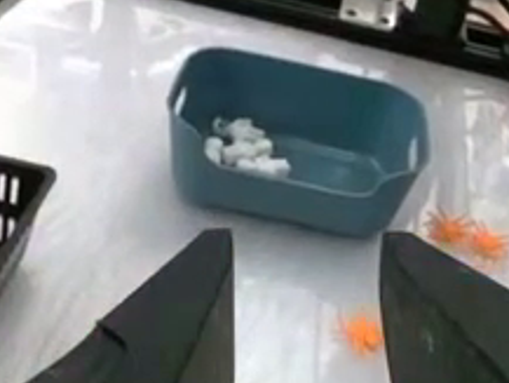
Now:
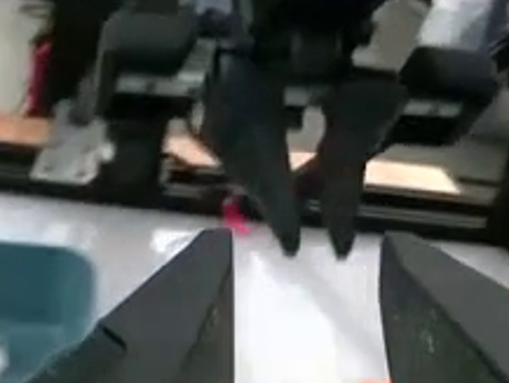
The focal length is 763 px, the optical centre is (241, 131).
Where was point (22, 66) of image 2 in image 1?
out of view
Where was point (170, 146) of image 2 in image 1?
[474, 4]
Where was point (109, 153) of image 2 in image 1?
[411, 4]
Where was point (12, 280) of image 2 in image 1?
[338, 107]
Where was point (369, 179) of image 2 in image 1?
out of view
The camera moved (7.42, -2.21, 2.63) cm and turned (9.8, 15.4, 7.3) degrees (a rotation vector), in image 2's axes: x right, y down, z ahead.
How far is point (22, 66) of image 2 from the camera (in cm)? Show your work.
Match in image 1: out of view, so can't triangulate
Estimated depth ≈ 335.8 cm
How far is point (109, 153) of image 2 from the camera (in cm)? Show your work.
Match in image 1: (411, 4)
Lens distortion: small
Without the rotation = (411, 4) rotated by (-9.8, -15.4, -7.3) degrees = (194, 130)
Parallax in x = 194 - 109 = 85 px
Pixels from centre = 194 - 241 = -47 px
Depth = (focal length * move right - pixels from centre * move ahead) / parallax = (763 * 7.42 - (-47) * 2.63) / 85 = (5661.46 - (-123.61)) / 85 = 5785.07 / 85 = 68.1 cm
